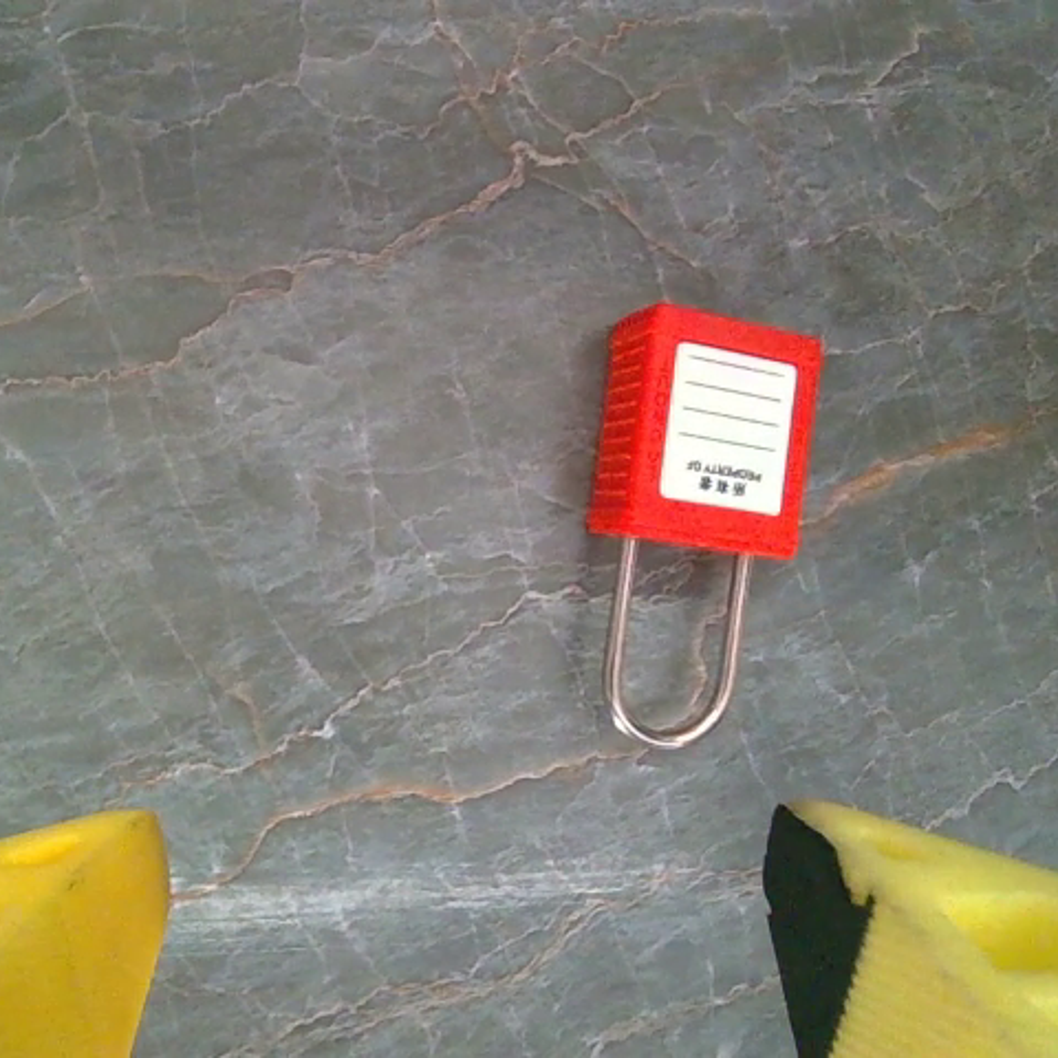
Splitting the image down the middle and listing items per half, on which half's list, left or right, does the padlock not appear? left
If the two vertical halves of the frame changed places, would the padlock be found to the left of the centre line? yes
